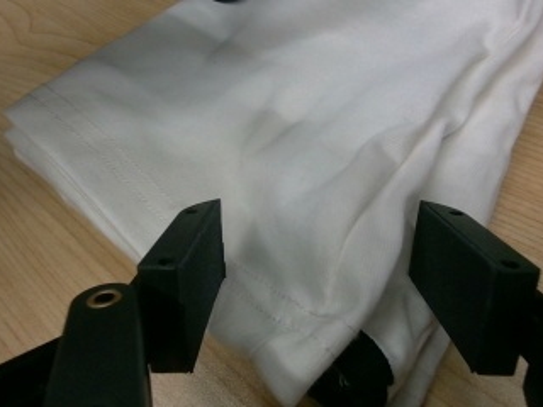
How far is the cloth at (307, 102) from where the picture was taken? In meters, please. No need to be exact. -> 0.12 m or so.
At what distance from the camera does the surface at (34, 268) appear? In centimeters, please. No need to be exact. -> I'd estimate 14 cm.
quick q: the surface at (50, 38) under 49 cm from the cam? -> Yes.
